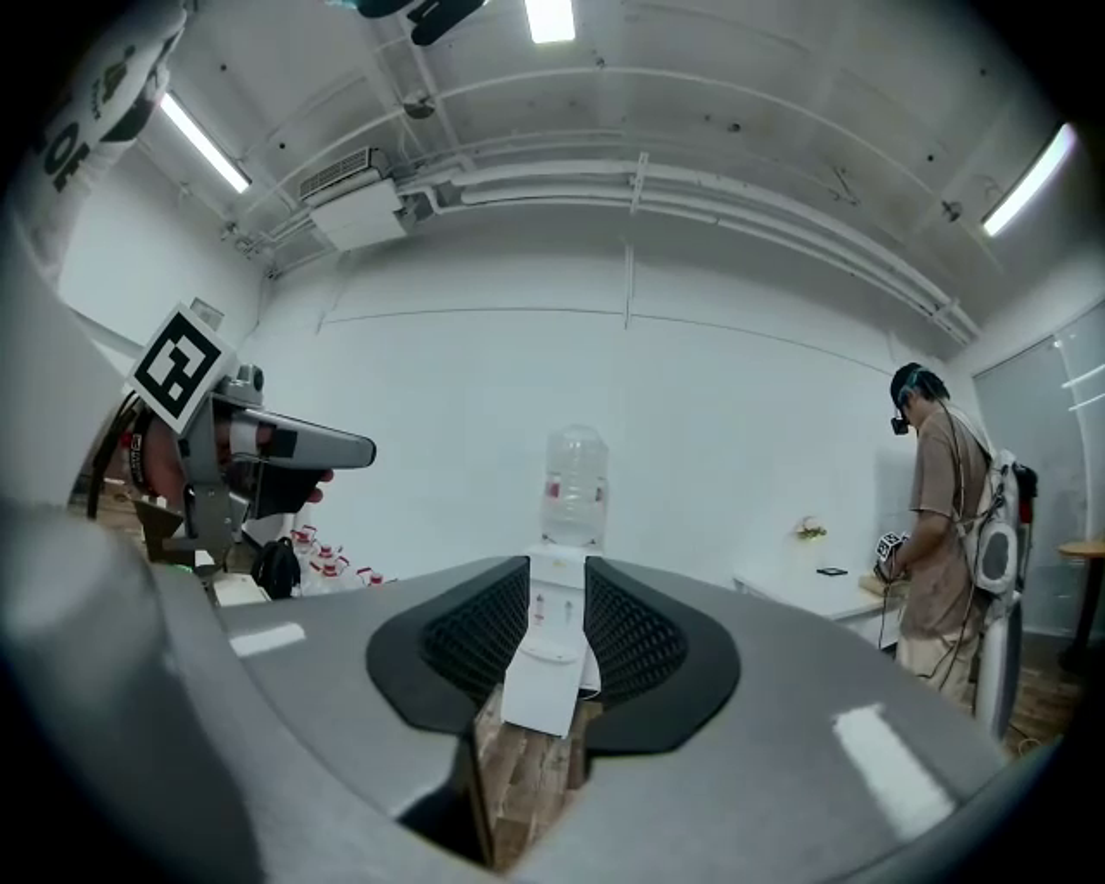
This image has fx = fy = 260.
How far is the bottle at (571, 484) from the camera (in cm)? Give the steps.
True span ≈ 23.4 cm
Edges: (546, 484), (605, 486)
Apparent span = sqrt((605 - 546)^2 + (486 - 484)^2) = 59 px
Distance from the camera = focal length * true span / apparent span = 260 * 23.4 / 59 = 103.1 cm
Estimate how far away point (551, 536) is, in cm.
100.1
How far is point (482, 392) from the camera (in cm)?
141.5
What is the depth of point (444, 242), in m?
1.80
